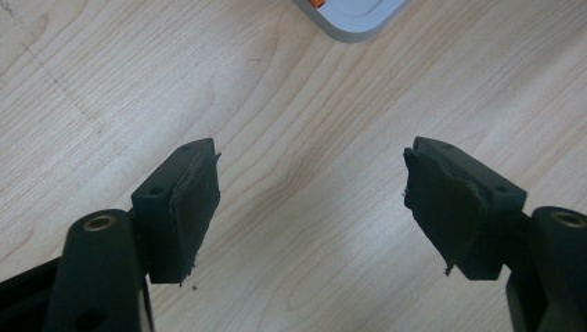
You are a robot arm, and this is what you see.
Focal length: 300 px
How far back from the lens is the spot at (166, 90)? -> Around 177 millimetres
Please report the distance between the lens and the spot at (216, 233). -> Around 170 millimetres
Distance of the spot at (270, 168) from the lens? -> Around 174 millimetres
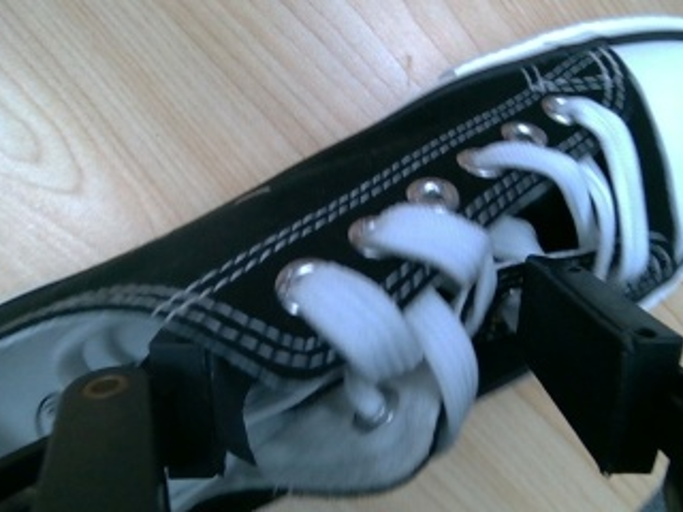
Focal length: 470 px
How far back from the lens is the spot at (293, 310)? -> Around 78 millimetres
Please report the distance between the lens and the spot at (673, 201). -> Around 131 millimetres
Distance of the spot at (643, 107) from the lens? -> Around 114 millimetres
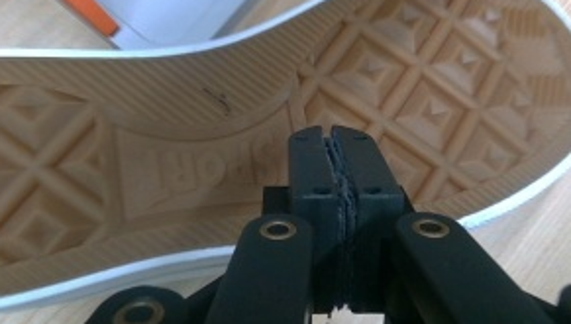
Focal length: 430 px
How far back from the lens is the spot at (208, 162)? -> Around 125 millimetres
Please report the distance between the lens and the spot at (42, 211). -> Around 114 millimetres
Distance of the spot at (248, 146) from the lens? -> Around 125 millimetres
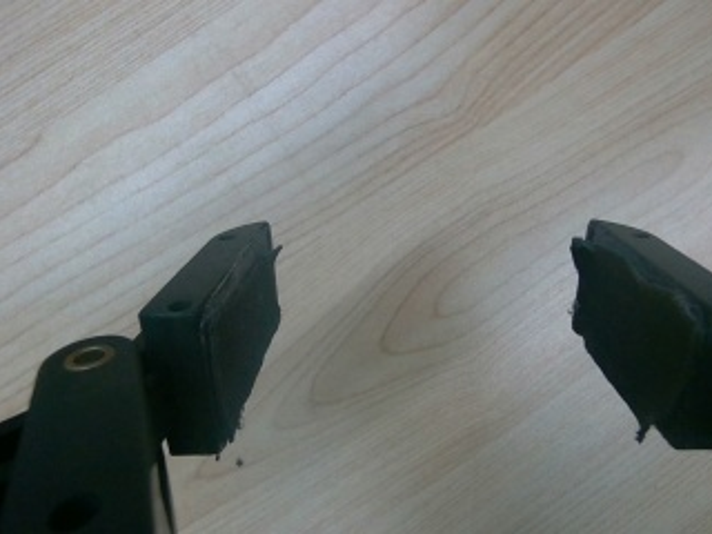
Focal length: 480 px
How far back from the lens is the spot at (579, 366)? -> Around 159 millimetres
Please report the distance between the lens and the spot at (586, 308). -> Around 102 millimetres
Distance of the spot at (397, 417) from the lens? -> Around 162 millimetres
